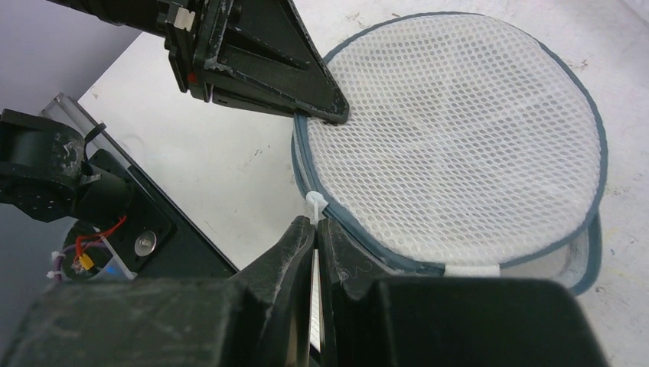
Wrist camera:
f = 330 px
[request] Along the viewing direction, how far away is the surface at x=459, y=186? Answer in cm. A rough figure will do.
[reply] 17
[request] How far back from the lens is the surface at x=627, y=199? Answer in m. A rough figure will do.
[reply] 0.26
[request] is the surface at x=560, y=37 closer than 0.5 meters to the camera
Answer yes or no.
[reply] Yes.
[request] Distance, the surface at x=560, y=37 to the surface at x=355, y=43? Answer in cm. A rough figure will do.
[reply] 26
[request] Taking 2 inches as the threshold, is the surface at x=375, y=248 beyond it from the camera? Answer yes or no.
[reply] Yes.
